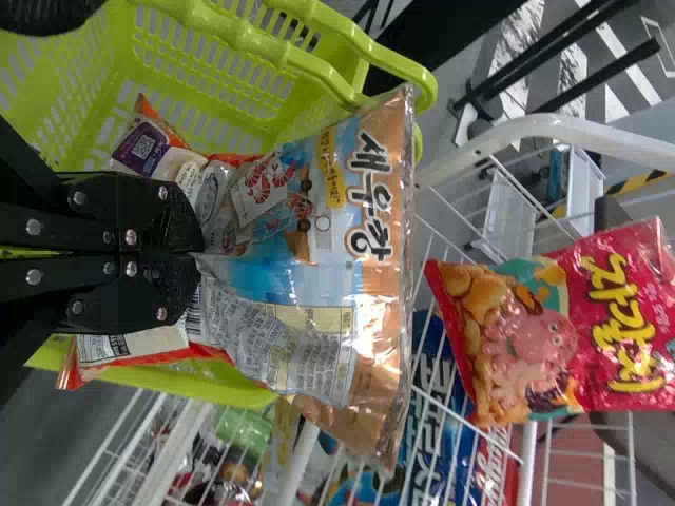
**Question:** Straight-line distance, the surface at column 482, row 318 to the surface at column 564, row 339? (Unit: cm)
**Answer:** 7.1

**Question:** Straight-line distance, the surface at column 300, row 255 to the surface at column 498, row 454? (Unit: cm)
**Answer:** 38.1

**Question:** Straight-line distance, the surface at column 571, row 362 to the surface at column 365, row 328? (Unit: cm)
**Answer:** 29.7

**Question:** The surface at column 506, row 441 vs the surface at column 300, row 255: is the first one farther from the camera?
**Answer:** yep

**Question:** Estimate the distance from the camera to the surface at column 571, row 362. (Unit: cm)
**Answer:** 36.4

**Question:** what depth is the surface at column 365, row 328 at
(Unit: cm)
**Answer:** 15.1

